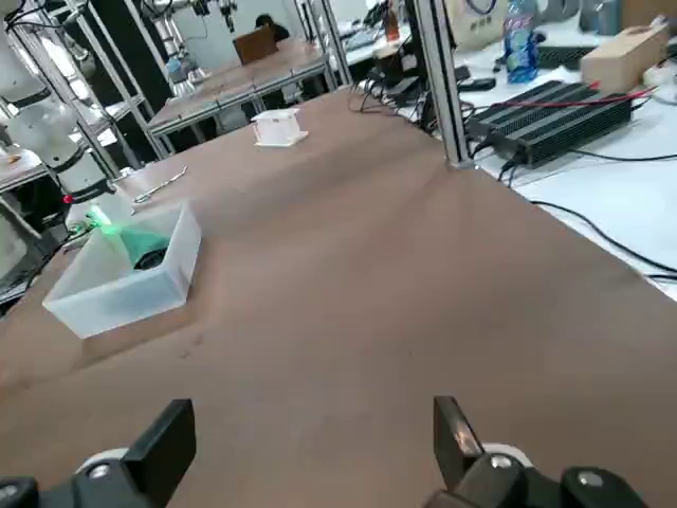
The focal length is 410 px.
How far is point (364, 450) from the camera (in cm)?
43.6
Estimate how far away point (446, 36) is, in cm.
76.6
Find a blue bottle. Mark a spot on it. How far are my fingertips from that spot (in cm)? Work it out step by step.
Where the fingertips would meet: at (317, 399), depth ~ 15.6 cm
Blue bottle: at (520, 16), depth ~ 111.0 cm
Ahead = object depth - fingertip depth = 111.0 - 15.6 = 95.4 cm
Right of the fingertips ~ 50.3 cm
Down from the fingertips ~ -70.8 cm
Straight-line distance = sqrt(ahead**2 + right**2 + down**2) = sqrt(95.4**2 + 50.3**2 + (-70.8)**2) = 129.0 cm
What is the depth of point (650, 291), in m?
0.48
